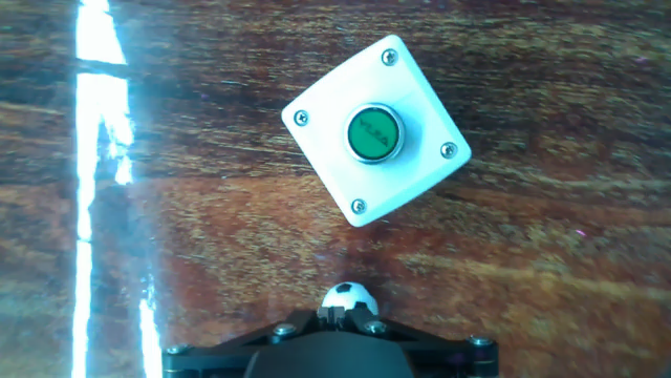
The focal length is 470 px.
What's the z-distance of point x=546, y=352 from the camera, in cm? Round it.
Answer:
31cm
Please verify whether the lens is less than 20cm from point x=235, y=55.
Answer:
No
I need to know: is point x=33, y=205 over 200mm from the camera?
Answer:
Yes
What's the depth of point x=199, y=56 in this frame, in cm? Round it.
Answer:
31cm
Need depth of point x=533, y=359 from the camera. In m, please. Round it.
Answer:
0.31m
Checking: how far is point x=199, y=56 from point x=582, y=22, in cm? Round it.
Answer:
24cm
